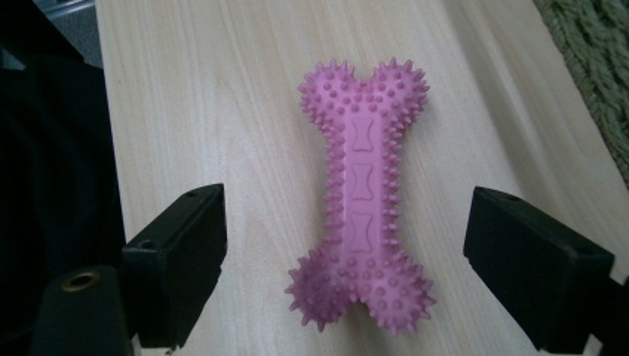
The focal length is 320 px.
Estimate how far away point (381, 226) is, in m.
0.129
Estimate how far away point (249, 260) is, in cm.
16.0
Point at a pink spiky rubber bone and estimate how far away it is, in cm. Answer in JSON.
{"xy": [359, 269], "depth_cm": 12.6}
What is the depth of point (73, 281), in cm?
6.1
